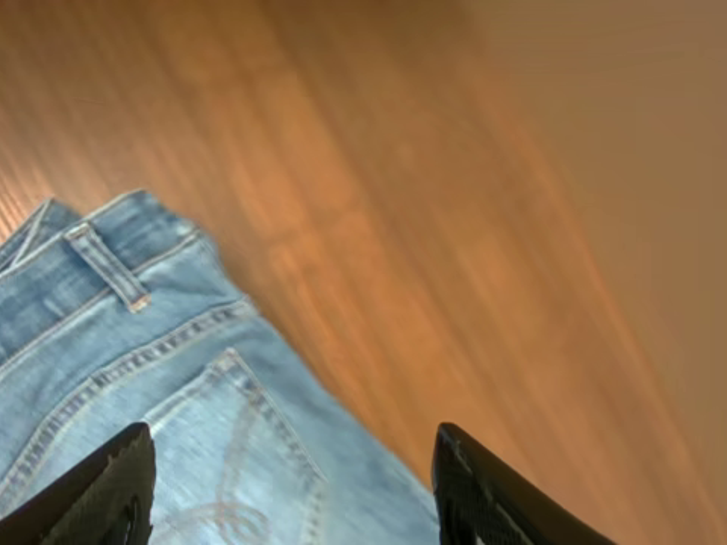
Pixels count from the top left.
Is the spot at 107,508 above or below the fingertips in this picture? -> Below
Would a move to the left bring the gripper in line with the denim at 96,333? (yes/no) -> Yes
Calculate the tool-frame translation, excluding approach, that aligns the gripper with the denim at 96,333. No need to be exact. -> Left by 12 centimeters, down by 9 centimeters
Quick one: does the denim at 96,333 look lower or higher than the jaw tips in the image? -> Higher
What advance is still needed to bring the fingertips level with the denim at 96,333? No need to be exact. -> Approximately 18 centimeters
